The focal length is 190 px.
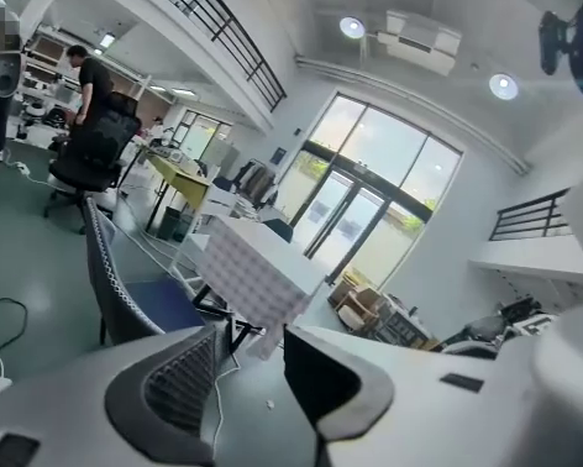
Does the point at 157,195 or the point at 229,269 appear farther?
the point at 157,195

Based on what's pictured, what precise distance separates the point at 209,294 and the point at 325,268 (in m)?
3.35

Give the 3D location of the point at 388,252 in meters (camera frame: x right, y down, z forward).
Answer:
(2.147, 0.408, 4.017)

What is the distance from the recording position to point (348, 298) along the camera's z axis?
315.1 centimetres

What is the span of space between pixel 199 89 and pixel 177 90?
66.6 centimetres

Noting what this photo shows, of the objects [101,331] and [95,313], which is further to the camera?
[95,313]

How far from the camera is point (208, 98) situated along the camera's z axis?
179.53 inches

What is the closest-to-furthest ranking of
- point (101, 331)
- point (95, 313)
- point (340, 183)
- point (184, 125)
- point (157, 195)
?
point (101, 331) < point (95, 313) < point (157, 195) < point (340, 183) < point (184, 125)

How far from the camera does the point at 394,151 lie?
413.1 cm

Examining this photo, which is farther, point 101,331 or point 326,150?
point 326,150

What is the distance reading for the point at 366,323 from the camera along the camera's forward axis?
288.7 cm

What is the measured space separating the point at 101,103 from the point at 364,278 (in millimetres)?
5022

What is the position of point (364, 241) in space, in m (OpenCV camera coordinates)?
(1.657, 0.175, 4.186)

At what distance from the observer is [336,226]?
4.44m

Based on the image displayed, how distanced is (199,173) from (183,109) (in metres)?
5.75

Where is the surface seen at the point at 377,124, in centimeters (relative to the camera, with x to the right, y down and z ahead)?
(223.5, -270.9, 427.3)

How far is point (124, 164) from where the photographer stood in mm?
1076

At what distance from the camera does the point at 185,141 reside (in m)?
5.78

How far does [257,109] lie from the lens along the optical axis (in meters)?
4.07

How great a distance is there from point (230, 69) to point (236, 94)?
2.011 ft

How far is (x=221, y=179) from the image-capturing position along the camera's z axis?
9.294 ft

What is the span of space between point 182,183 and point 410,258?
4.38m

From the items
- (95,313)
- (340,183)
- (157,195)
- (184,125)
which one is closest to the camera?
(95,313)
